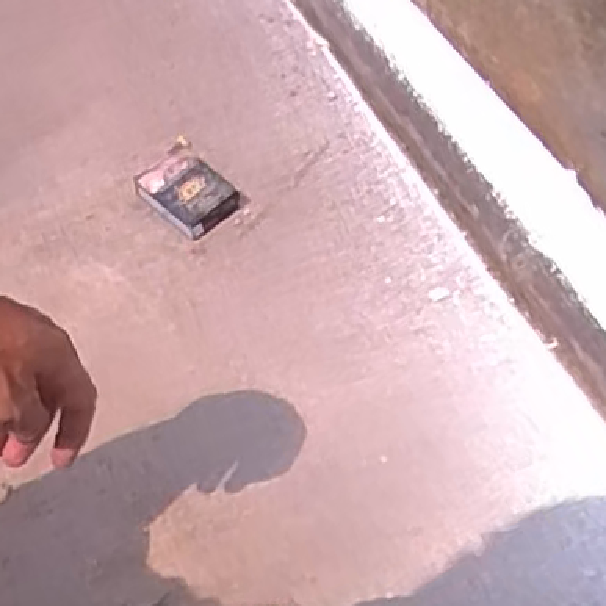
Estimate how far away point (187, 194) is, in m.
0.853
